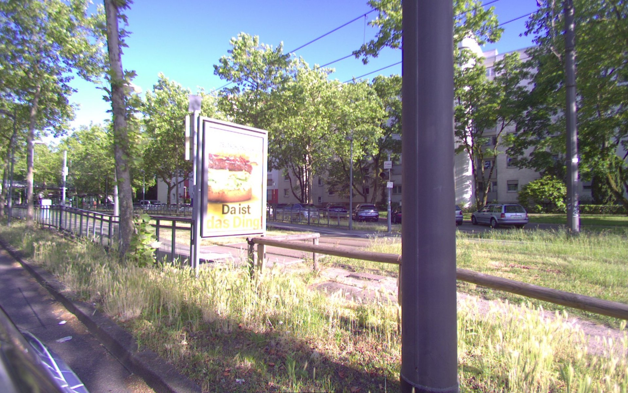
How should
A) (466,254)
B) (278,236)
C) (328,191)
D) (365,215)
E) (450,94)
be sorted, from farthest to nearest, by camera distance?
(328,191) → (365,215) → (466,254) → (278,236) → (450,94)

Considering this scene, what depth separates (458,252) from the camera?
905 centimetres

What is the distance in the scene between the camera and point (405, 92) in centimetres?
207

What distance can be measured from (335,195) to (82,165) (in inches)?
1517

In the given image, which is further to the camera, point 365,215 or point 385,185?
point 385,185

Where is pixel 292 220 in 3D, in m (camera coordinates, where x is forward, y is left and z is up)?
(19.48, 1.01, -1.46)

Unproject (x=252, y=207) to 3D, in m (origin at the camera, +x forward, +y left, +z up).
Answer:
(6.05, 1.05, -0.22)

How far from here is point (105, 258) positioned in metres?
7.63

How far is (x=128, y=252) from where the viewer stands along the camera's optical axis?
27.7 ft

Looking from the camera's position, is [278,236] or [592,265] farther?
[592,265]

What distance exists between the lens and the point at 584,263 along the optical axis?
6231mm

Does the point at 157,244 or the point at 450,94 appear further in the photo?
the point at 157,244

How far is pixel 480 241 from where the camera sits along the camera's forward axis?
10453 mm

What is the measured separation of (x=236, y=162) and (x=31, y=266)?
16.9 ft

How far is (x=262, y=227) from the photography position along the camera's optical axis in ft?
20.4

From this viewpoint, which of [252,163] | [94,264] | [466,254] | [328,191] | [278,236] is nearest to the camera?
[278,236]

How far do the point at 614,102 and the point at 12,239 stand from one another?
2950cm

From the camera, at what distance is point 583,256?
612 cm

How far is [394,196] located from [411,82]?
150 ft

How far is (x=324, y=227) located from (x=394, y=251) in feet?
30.3

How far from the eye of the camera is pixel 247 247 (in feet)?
33.6

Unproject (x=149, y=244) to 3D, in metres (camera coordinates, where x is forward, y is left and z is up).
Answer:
(5.29, 2.58, -0.77)

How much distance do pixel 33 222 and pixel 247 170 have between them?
16015mm
